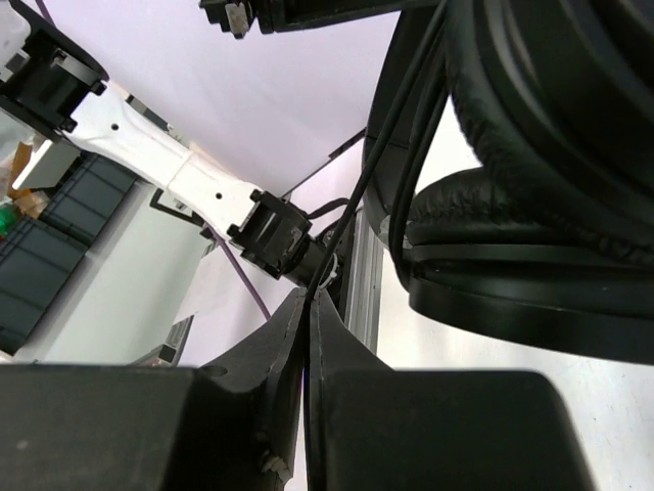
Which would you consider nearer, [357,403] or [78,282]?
[357,403]

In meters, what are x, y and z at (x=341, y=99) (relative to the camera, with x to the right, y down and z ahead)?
(0.024, -0.256, 0.675)

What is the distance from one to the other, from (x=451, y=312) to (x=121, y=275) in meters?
2.517

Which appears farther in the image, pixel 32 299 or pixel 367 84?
pixel 32 299

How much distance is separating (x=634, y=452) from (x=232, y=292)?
66.7cm

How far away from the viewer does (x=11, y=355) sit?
69.13 inches

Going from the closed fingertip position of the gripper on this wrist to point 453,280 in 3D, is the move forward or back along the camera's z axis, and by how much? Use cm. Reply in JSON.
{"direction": "back", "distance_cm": 5.0}

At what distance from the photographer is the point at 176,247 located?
2.588 m

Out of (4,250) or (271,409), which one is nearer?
(271,409)

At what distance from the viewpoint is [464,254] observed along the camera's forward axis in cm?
9.8

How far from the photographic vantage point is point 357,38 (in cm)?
59.3

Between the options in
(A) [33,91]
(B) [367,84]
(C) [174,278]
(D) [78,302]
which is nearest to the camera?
(A) [33,91]

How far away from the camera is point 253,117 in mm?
724

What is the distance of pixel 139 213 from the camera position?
8.282ft

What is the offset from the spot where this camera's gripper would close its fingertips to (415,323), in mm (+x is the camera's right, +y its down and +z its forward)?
(90, 52, 232)

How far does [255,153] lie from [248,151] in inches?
0.56

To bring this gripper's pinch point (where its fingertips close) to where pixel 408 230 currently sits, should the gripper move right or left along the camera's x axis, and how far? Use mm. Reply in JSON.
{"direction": "right", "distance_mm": 32}

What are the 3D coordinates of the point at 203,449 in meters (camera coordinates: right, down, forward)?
(-0.011, 0.017, 0.035)

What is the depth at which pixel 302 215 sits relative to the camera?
47.7 cm

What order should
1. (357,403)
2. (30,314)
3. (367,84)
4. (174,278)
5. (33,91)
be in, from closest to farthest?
(357,403)
(33,91)
(367,84)
(30,314)
(174,278)

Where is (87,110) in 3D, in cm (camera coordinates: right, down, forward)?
(-23.6, -13.8, 39.0)

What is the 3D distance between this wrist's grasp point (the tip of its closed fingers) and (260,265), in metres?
0.315

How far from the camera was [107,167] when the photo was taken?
2442mm

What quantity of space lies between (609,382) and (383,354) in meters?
0.192

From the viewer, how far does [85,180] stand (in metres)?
2.325

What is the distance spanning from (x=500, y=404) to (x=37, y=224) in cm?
253.9
